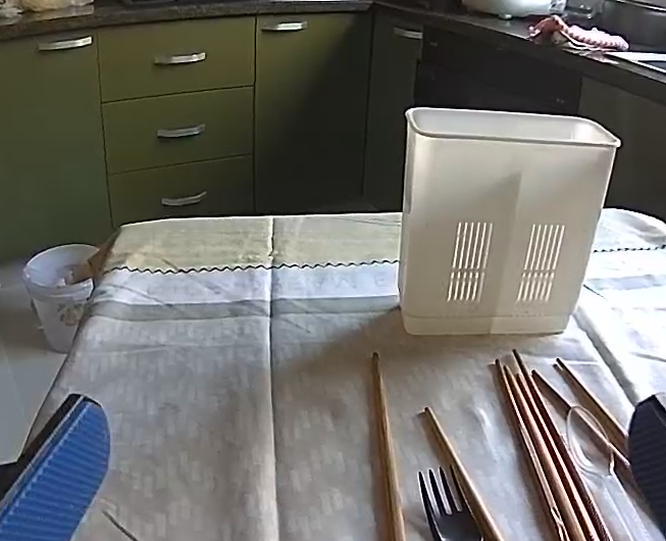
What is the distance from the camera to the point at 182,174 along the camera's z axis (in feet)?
6.135

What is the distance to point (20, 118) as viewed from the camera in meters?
1.553

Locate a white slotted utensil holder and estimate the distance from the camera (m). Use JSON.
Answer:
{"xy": [507, 220], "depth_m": 0.413}

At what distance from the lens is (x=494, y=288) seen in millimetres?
442

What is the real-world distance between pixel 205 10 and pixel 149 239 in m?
1.286

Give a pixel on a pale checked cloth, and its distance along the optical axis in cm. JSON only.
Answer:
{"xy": [219, 448], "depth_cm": 36.0}

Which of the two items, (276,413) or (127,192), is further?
(127,192)

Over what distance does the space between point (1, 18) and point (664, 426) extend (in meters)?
1.894

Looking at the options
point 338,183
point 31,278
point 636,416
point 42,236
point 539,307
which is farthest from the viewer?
point 338,183

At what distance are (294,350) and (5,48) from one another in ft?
4.778

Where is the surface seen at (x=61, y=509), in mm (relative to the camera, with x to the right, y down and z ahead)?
(-46, 41, 94)

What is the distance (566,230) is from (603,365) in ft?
0.349

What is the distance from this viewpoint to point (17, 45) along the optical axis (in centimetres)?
145.0

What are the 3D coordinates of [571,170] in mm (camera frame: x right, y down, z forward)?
(158, -65, 392)

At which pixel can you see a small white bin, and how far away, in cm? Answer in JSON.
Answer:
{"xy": [58, 295], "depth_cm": 144.8}

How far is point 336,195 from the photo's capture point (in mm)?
2159

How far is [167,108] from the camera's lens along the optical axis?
1.744 metres

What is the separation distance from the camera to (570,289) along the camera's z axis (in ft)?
1.458

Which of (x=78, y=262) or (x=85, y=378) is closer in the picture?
(x=85, y=378)

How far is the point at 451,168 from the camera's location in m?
0.392
